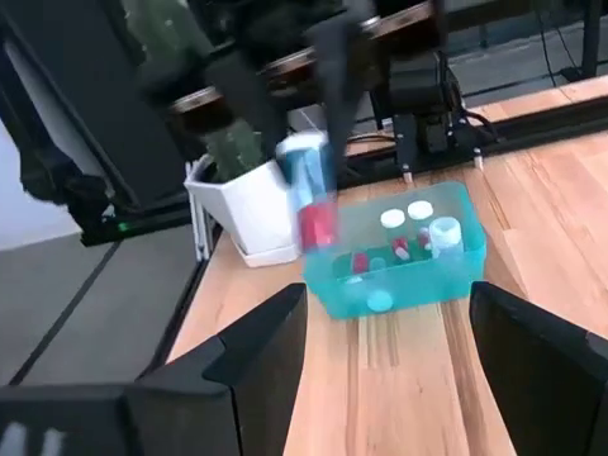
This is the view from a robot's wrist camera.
The real width of the teal bin is roughly 18.1cm.
The distance from the camera to the white cap at x=393, y=217 is 46.2cm.
The distance from the white cap at x=393, y=217 to the teal bin at x=424, y=280 is 9.0cm.
